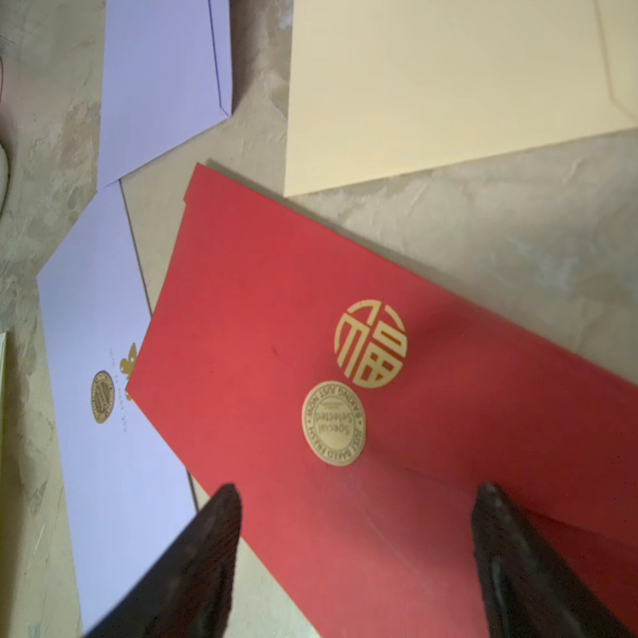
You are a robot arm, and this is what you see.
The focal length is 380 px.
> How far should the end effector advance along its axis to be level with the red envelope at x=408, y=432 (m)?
The approach-axis offset between the TCP and the red envelope at x=408, y=432 is 0.020 meters.
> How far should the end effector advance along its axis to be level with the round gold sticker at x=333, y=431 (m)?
The approach-axis offset between the TCP and the round gold sticker at x=333, y=431 is 0.030 meters.
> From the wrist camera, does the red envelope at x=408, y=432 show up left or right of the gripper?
Compared with the jaws, the red envelope at x=408, y=432 is off to the right.
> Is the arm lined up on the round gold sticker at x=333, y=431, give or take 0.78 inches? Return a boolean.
True
